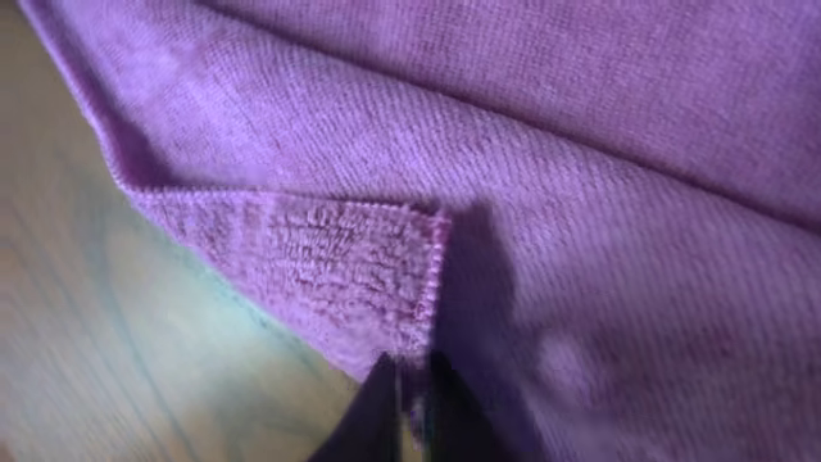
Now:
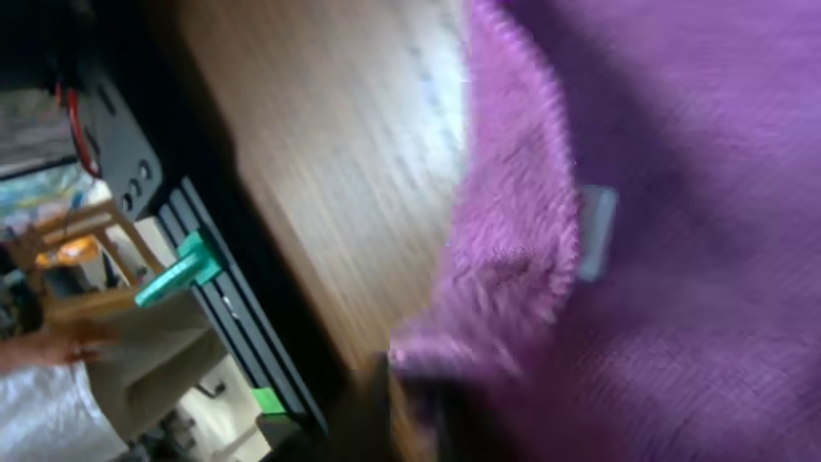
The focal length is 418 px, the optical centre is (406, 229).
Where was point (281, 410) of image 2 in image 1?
out of view
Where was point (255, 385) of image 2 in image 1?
out of view
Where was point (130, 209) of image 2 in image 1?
out of view
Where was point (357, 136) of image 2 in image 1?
out of view
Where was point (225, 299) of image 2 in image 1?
out of view
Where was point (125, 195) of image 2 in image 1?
out of view
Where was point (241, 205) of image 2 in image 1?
out of view
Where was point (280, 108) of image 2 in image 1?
out of view
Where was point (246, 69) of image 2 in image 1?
out of view
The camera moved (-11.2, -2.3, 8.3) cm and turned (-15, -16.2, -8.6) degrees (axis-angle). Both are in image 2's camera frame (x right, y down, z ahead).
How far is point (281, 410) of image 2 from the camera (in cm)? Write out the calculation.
Same point in image 1: out of view, so can't triangulate
Depth ≈ 21.8 cm
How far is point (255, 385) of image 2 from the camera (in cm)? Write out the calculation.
Same point in image 1: out of view, so can't triangulate
Depth ≈ 22.9 cm
